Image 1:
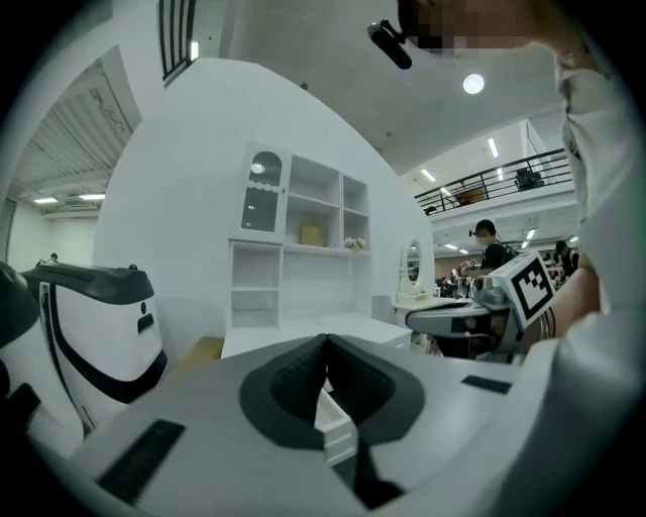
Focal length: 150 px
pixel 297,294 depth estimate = 1.094 m.
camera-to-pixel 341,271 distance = 1.298 m.
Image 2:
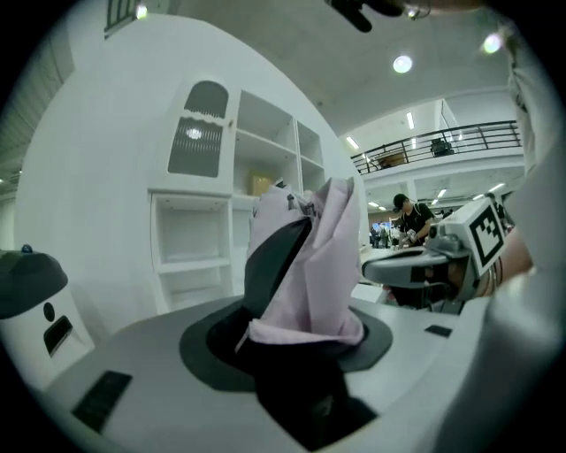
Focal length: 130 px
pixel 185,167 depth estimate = 0.369 m.
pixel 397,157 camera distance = 2.652 m.
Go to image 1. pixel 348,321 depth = 1.052 m.
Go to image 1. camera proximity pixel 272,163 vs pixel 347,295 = Pixel 272,163.
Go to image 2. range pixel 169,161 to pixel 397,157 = 4.430 m.
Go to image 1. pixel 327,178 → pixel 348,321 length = 1.112 m.
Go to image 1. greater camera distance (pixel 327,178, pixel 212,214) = Pixel 327,178.
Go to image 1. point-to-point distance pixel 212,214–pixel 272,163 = 0.509 m.
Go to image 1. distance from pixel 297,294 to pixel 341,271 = 0.430 m.
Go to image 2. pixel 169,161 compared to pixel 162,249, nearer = Pixel 169,161.
